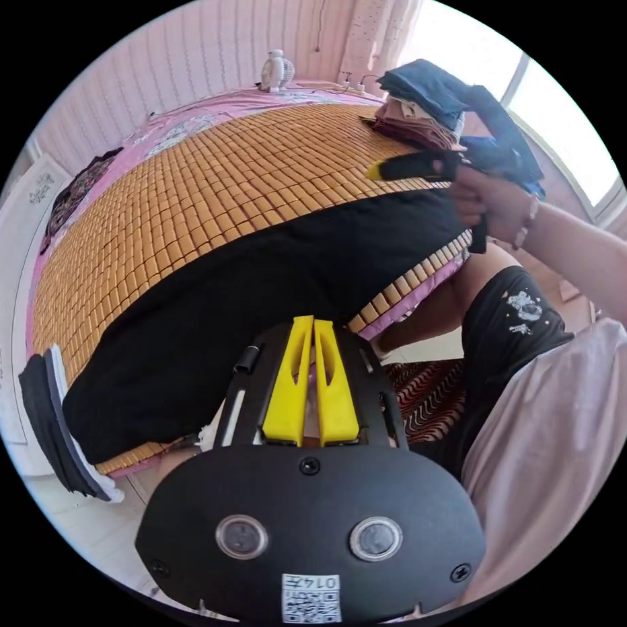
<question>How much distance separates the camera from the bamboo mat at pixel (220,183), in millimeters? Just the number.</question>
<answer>306</answer>
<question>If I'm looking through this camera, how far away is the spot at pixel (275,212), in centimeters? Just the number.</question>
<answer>28.4</answer>
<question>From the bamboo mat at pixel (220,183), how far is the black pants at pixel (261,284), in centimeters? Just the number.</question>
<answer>26.7</answer>
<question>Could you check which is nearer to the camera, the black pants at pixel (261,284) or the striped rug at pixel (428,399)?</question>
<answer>black pants</answer>
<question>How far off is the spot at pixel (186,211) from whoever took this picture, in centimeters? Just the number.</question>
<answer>27.7</answer>
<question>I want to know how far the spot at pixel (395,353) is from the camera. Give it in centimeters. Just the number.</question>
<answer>75.5</answer>
